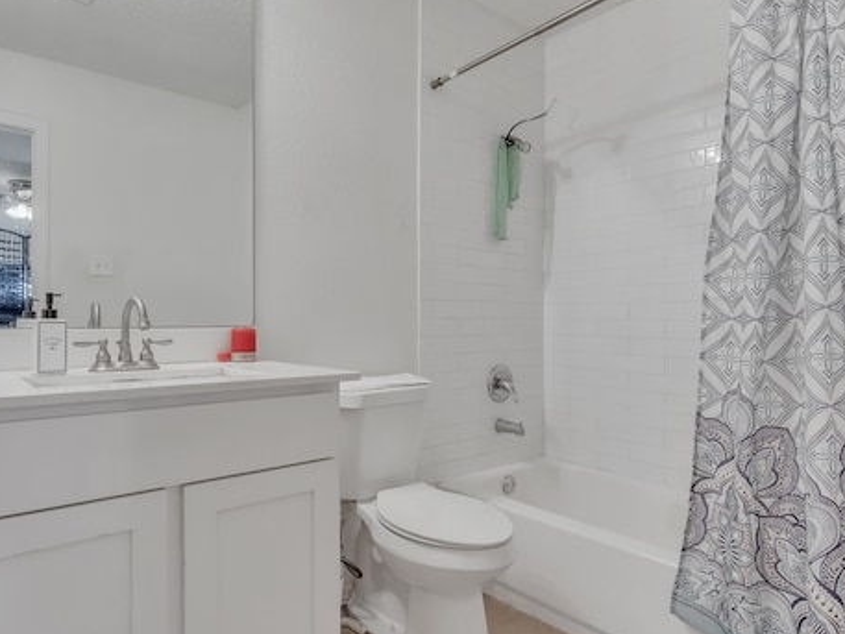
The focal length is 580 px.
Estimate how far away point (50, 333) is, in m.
1.406
